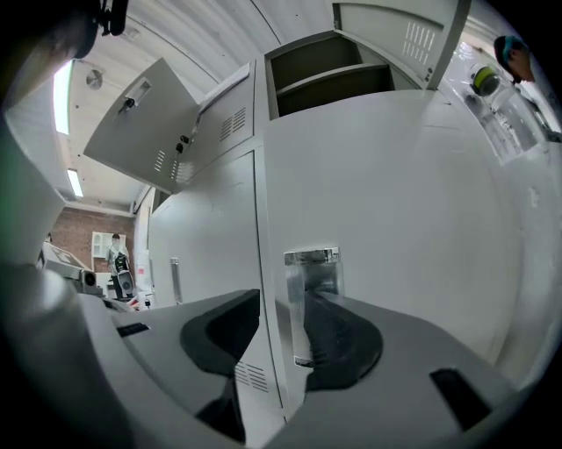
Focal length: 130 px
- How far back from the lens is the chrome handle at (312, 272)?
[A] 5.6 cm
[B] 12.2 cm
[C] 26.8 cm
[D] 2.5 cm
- [B] 12.2 cm
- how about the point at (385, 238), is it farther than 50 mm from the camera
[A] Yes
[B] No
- [A] Yes
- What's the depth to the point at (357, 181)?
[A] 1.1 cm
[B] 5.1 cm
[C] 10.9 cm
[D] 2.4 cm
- [C] 10.9 cm
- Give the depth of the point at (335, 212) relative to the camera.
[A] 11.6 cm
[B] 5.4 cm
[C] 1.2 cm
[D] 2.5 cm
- [A] 11.6 cm
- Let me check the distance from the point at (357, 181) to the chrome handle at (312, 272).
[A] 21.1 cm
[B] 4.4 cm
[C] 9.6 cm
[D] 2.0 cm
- [C] 9.6 cm
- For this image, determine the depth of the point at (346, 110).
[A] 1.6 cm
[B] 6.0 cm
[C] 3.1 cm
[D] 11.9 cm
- [D] 11.9 cm
